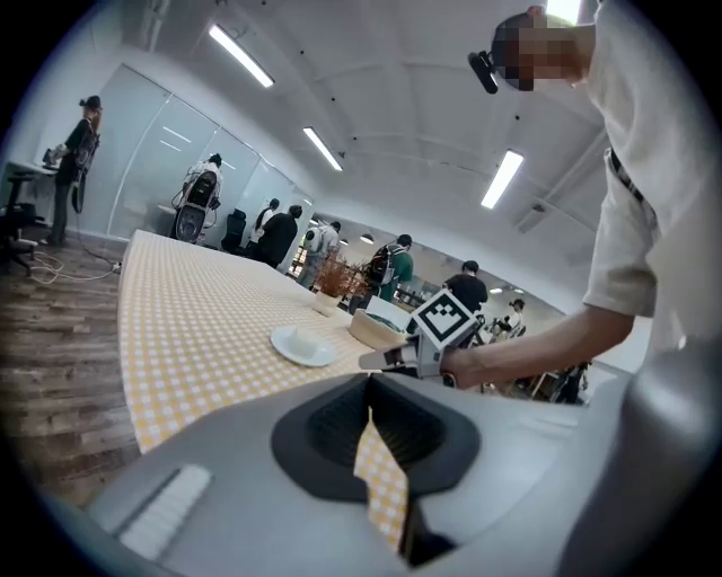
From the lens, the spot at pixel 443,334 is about 20.5 cm away.
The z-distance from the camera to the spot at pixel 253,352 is 26.9 cm.
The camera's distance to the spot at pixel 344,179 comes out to 424.5 cm.
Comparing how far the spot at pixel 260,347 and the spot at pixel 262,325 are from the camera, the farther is the spot at pixel 262,325.
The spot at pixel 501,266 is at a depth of 305.5 cm.
